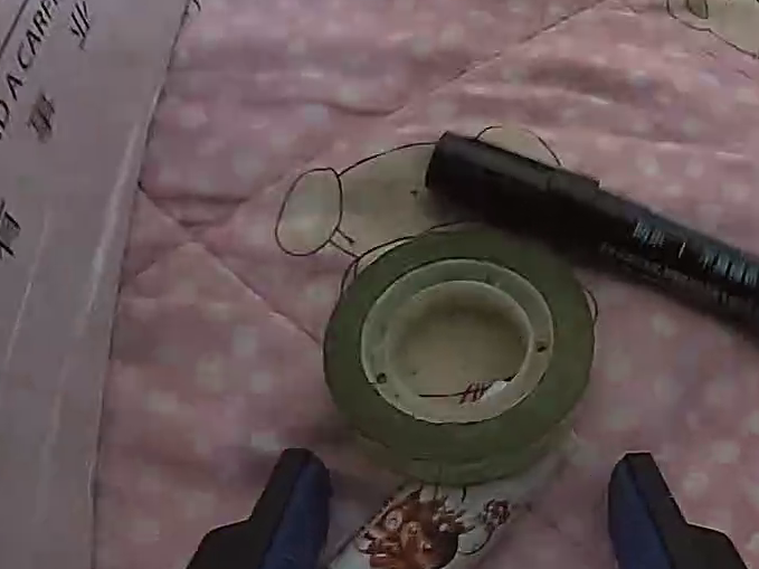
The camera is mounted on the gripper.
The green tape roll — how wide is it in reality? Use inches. 1.8
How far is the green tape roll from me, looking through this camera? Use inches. 5.2
